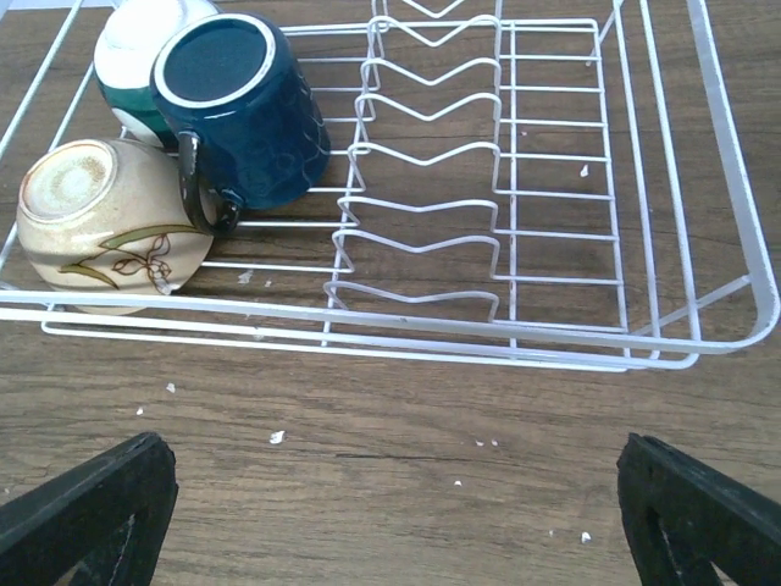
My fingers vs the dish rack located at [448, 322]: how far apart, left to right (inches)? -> right by 0.8 inches
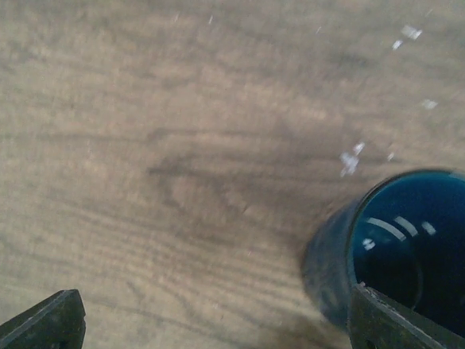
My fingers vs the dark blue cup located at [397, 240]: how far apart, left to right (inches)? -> right by 4.8 inches
